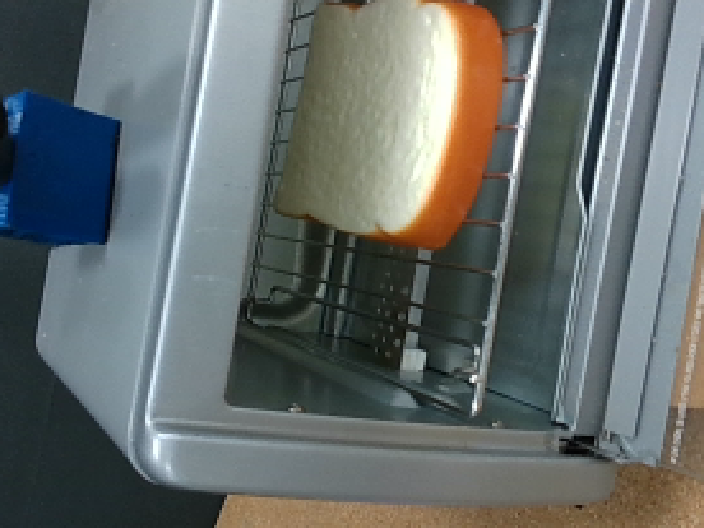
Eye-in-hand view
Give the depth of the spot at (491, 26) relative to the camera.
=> ~28.9 cm
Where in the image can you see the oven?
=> (169, 307)
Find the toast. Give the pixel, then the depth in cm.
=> (386, 116), 31.4 cm
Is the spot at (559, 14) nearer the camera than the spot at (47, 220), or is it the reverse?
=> the spot at (47, 220)
